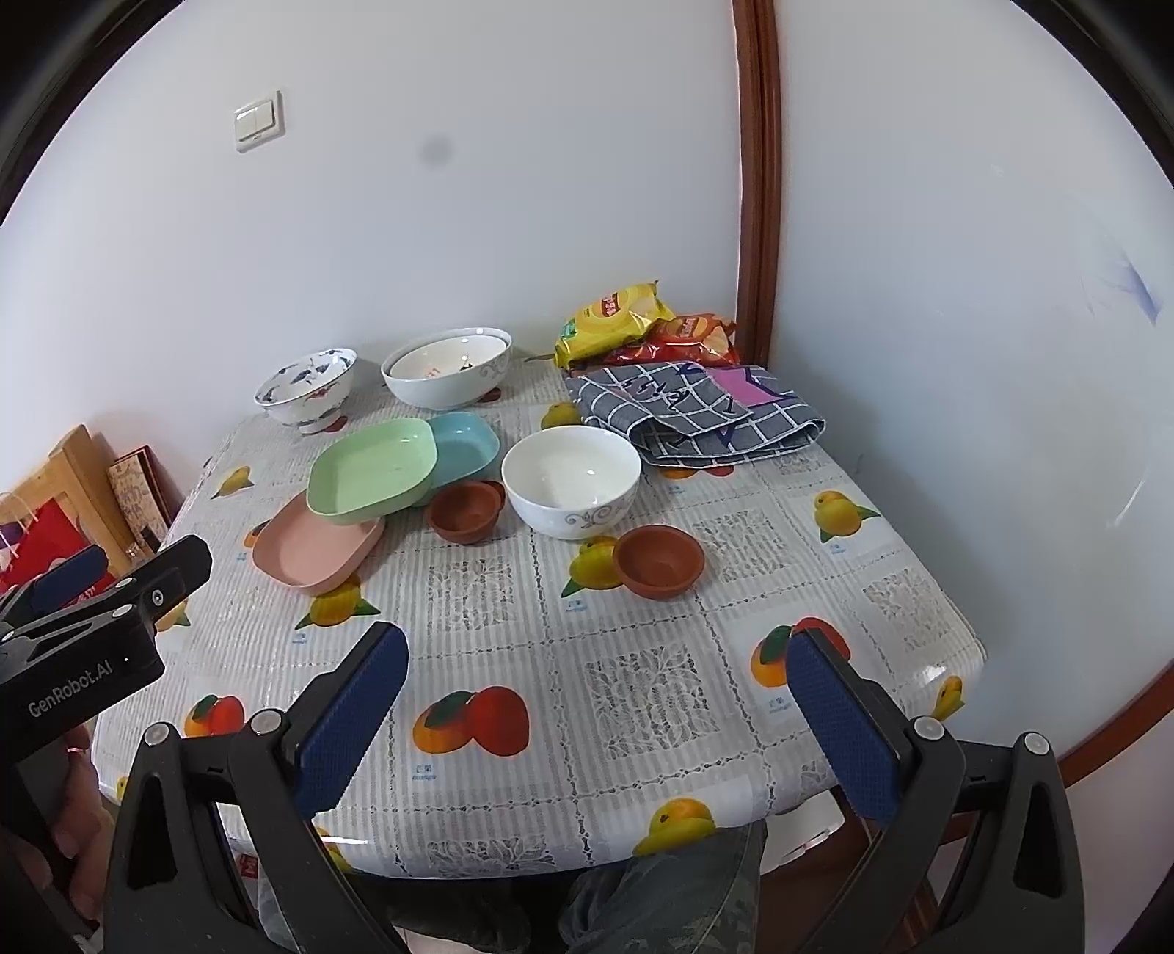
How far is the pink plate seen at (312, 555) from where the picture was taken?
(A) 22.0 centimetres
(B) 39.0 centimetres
(B) 39.0 centimetres

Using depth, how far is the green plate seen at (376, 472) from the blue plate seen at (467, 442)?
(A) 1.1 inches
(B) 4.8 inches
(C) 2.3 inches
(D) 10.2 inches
(B) 4.8 inches

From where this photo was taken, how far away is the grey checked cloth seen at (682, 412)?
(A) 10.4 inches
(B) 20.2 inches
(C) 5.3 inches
(B) 20.2 inches

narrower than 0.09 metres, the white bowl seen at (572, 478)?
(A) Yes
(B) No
(B) No

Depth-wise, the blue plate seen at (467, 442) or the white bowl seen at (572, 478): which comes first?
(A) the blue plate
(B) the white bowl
(B) the white bowl

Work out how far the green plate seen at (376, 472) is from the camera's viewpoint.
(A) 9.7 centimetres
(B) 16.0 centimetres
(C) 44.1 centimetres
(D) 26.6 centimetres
(C) 44.1 centimetres

